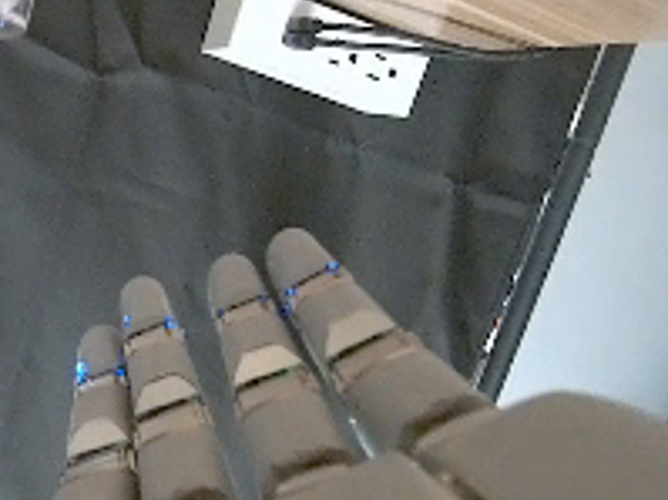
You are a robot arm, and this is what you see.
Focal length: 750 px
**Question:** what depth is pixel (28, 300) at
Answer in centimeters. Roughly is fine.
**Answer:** about 54 cm

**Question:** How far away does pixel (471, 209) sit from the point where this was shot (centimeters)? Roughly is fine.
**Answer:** about 66 cm

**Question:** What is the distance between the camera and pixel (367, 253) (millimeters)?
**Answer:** about 638 mm

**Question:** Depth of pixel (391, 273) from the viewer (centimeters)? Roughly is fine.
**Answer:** about 65 cm

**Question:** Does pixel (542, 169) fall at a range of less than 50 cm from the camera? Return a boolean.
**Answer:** false

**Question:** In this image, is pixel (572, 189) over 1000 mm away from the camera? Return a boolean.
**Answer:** false

